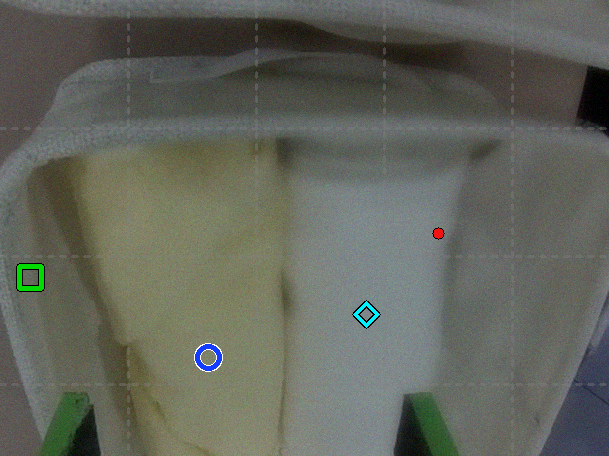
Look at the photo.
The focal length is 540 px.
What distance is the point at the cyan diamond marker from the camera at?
Its depth is about 8.6 inches.

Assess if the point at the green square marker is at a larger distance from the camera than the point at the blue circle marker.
no

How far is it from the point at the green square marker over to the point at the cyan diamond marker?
roughly 5.2 inches

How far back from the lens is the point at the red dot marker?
I'd estimate 8.1 inches.

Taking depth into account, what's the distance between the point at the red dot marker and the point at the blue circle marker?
roughly 4.1 inches

